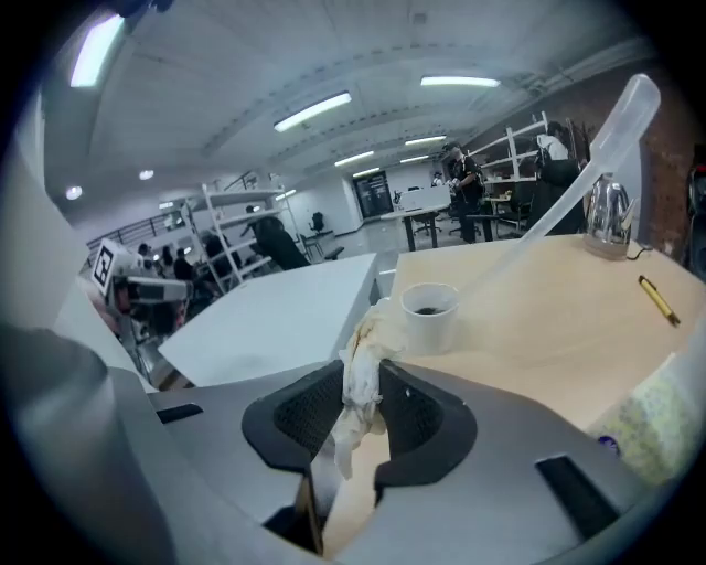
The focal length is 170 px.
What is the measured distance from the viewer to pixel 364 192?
496.4 centimetres

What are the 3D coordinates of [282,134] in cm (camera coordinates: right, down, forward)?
(-152.4, -287.5, 246.9)

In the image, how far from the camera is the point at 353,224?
522.7 cm

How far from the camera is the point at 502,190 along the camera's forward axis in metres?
2.612

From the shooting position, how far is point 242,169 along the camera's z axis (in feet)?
9.995

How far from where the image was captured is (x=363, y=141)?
384.1 cm

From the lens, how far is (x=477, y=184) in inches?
73.62

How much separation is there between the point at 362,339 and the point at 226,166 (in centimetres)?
454.2

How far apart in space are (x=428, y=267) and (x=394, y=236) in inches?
163.64

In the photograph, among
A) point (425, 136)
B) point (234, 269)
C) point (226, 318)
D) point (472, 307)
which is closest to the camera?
point (472, 307)

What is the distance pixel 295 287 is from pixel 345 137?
452.0 cm

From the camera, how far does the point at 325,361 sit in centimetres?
21.7

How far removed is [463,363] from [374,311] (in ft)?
0.434

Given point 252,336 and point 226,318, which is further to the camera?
point 226,318

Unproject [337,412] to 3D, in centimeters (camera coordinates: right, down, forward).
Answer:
(-1.5, 8.5, 9.0)

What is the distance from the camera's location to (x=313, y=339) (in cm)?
26.7

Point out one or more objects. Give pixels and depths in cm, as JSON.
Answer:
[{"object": "crumpled white tissue", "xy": [359, 380], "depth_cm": 9.9}]

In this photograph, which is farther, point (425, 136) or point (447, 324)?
point (425, 136)
